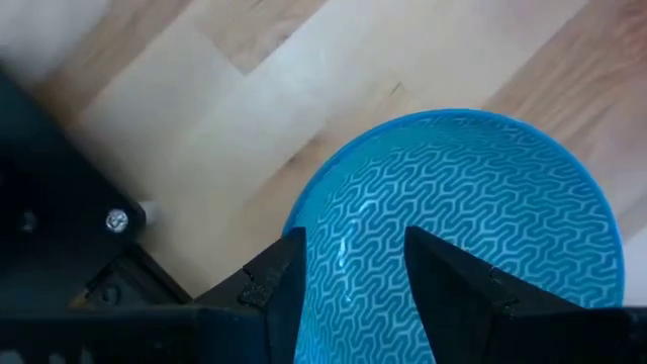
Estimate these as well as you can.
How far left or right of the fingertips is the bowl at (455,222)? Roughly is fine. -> Approximately 5 cm to the right.
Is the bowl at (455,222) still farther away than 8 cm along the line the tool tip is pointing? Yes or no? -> no
